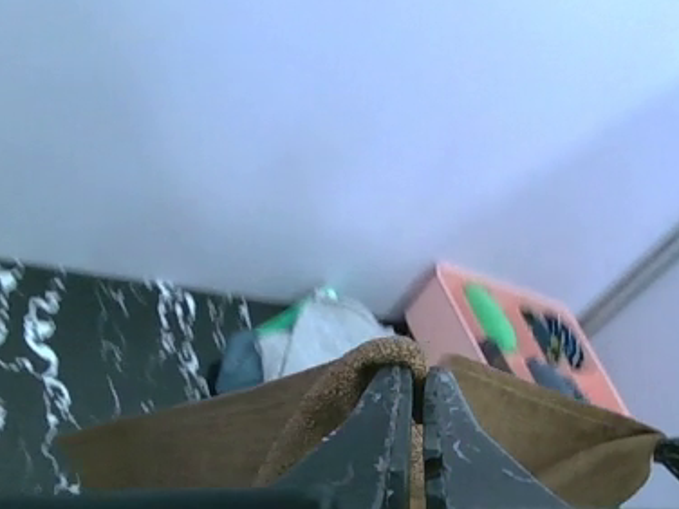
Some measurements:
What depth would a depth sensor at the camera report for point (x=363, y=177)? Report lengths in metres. 0.745m
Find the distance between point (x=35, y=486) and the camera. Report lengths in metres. 0.576m
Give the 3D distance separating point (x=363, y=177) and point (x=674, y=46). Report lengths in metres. 0.352m
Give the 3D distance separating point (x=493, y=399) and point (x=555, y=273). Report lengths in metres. 0.622m
